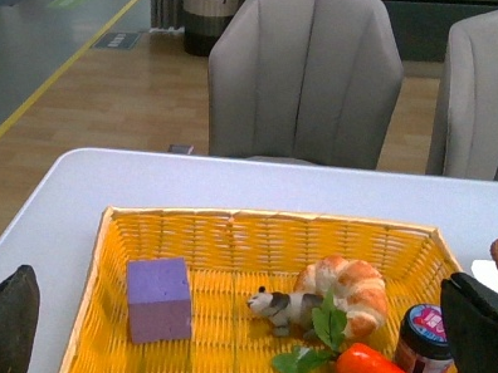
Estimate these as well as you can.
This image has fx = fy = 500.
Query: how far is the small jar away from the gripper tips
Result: 38.1 centimetres
